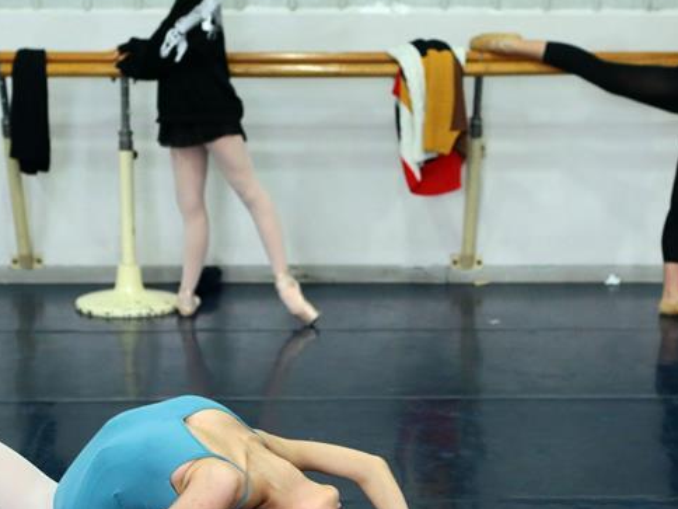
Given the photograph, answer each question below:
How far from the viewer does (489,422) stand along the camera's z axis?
4.07 meters

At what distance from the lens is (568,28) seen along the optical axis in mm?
6052

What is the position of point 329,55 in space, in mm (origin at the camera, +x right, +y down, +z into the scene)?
(-35, -784, 5626)

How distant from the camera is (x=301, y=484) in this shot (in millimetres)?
2460

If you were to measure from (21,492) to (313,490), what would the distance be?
0.63m

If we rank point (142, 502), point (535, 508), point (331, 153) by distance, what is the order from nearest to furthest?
point (142, 502)
point (535, 508)
point (331, 153)

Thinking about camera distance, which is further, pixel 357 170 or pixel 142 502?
pixel 357 170

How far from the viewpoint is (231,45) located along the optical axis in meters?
6.07

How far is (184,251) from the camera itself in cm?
572

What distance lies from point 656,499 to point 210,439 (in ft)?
4.41

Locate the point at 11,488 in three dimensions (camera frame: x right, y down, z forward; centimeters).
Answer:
(-62, 44, 272)

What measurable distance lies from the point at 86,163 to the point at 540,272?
2.03 metres

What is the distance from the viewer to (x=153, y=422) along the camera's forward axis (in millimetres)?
2556

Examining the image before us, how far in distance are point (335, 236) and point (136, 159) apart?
916 millimetres

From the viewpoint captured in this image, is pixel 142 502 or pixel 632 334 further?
pixel 632 334

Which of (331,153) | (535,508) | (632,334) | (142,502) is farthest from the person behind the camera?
(331,153)

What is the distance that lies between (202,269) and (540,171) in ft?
5.01

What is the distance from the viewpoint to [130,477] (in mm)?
2486

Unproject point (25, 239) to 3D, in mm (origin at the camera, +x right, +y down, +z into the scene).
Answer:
(-1334, -65, 6134)

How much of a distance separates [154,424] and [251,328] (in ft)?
8.97

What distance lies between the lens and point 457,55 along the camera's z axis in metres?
5.65

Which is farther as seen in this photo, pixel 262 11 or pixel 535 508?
pixel 262 11

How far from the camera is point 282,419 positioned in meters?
4.08
